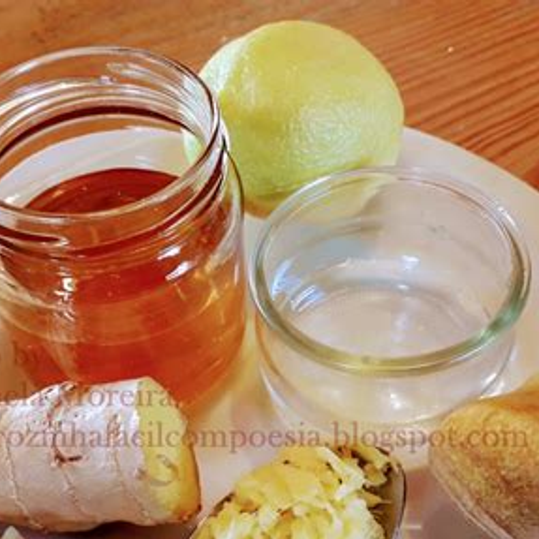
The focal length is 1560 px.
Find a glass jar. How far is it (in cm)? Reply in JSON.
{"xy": [123, 231], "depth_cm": 37.1}
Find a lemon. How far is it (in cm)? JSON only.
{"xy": [303, 106], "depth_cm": 40.8}
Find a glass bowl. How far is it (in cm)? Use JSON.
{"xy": [385, 297], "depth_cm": 43.5}
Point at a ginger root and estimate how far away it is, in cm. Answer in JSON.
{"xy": [17, 447], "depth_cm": 36.7}
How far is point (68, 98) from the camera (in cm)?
43.1
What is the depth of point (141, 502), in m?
0.361
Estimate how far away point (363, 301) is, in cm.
43.5
